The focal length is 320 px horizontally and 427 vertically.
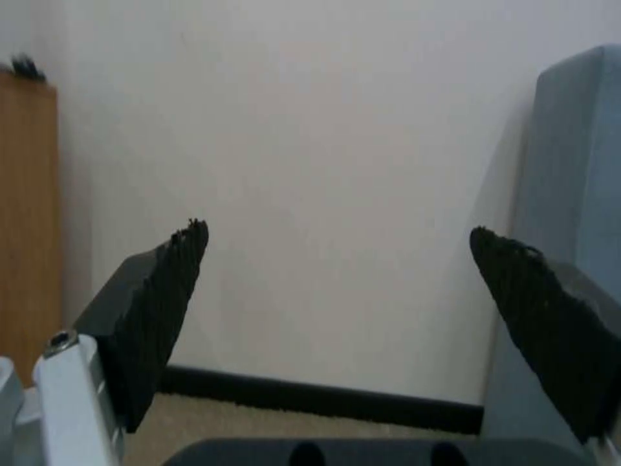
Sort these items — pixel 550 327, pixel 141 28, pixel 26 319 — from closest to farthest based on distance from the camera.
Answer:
pixel 550 327 < pixel 26 319 < pixel 141 28

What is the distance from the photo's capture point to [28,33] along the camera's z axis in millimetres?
584

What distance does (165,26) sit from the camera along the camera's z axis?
1.930 ft

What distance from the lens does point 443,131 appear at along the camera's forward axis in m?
0.61

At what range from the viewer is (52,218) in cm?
52.6

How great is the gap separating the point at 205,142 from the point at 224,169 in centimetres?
5.3

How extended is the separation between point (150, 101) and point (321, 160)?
0.34m

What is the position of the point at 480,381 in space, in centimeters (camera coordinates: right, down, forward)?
(36.5, 23.8, 67.5)

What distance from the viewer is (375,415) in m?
0.68

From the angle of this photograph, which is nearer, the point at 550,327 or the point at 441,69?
the point at 550,327

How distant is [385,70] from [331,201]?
21.2 cm

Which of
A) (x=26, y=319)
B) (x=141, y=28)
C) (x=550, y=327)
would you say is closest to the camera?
(x=550, y=327)

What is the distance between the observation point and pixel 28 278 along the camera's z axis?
1.604ft

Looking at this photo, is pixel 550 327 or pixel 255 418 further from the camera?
pixel 255 418

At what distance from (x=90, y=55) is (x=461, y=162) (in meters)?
0.72

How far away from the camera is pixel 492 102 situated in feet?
1.99

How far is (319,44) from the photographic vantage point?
0.59 meters

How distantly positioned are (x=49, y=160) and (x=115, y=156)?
11.4 cm

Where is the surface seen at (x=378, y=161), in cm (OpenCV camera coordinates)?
(13.4, -10.7, 62.0)

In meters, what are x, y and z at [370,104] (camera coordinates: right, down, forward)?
(0.115, -0.187, 0.607)

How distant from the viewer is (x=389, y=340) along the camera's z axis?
66.3 cm

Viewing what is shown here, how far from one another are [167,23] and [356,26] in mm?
353
